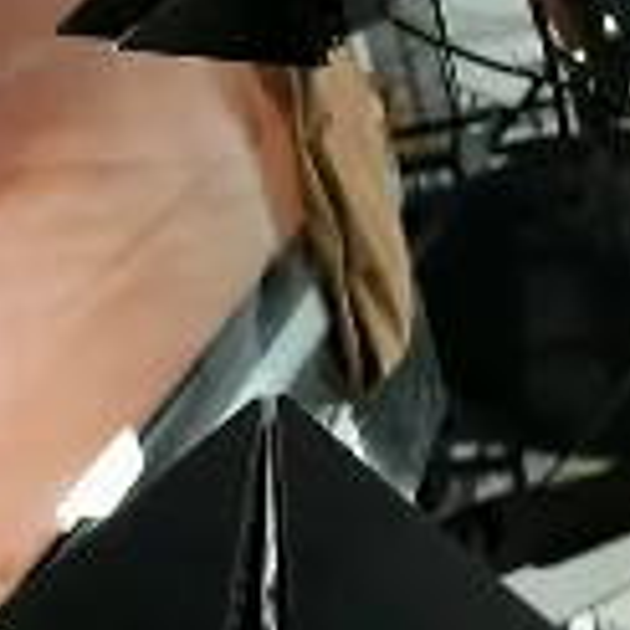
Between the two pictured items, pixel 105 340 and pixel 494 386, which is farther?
pixel 494 386

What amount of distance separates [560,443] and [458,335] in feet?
0.69

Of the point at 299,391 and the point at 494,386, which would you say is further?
the point at 494,386

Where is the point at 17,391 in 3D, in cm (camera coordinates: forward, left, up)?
(60.4, 14.6, -3.8)

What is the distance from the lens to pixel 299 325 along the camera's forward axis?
95.1 centimetres

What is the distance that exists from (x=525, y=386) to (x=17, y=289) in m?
1.25

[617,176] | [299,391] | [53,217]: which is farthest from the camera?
[617,176]

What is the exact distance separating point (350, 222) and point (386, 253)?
0.215 feet

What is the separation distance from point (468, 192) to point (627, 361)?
13.36 inches

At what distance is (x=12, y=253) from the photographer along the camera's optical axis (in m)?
0.61

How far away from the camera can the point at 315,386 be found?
0.97 meters

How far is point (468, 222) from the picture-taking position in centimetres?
181.4

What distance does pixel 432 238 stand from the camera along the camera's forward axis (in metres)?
1.84

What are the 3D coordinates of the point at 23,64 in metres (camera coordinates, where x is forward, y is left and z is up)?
(0.630, 0.152, 0.131)

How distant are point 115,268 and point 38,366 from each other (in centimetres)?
10.4

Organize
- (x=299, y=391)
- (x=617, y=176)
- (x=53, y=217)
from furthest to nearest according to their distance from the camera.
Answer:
(x=617, y=176)
(x=299, y=391)
(x=53, y=217)

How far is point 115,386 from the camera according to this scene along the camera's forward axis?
698 mm

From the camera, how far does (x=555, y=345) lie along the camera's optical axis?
1747mm

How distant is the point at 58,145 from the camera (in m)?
0.66

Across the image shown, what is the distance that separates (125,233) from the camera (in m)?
0.72

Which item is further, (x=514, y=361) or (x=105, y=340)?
(x=514, y=361)

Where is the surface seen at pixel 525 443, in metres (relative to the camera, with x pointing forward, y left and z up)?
(1.776, -0.298, -0.182)

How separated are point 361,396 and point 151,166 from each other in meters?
0.37
